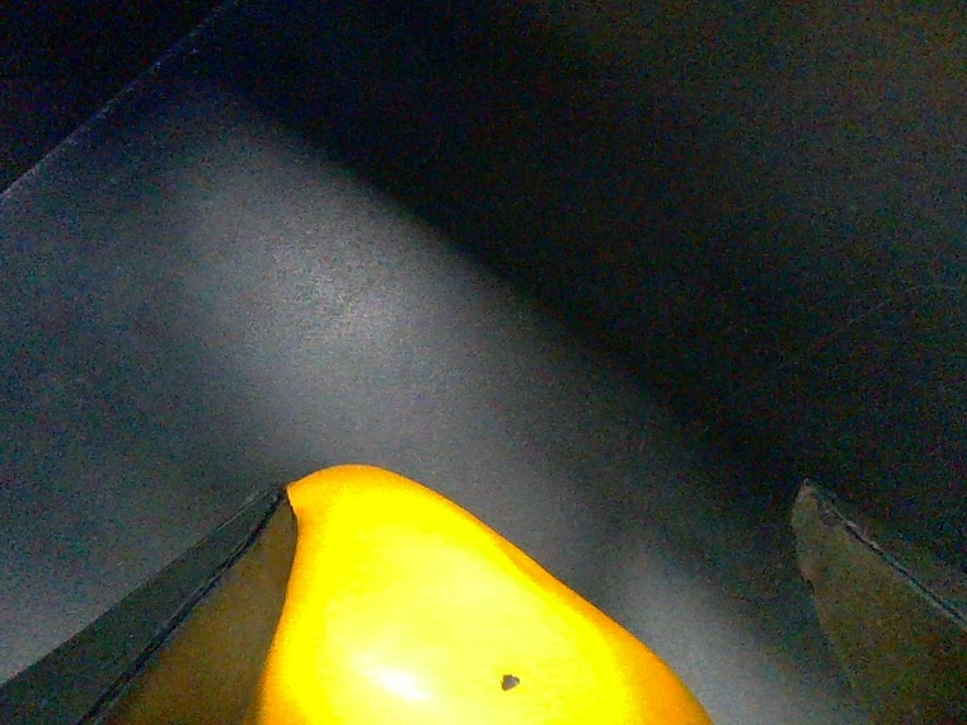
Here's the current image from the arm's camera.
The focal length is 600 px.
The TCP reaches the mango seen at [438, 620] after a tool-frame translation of 1.4 cm to the left, 0.4 cm down and 2.0 cm back.
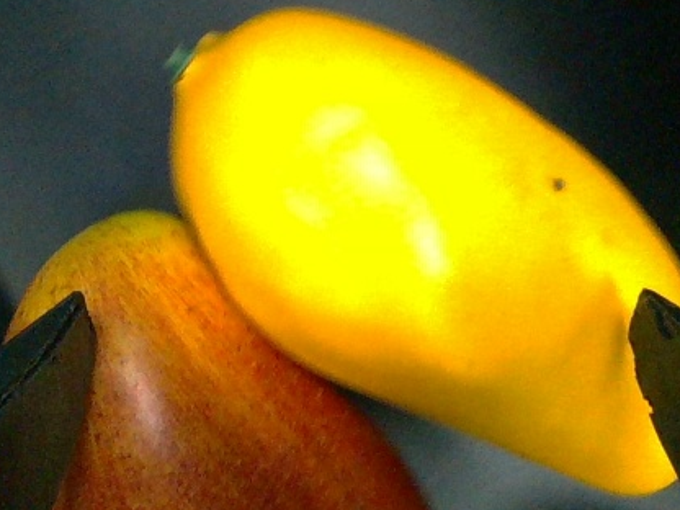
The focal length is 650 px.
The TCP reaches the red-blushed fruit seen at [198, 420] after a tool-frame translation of 2.2 cm to the left, 1.0 cm down and 1.2 cm back.
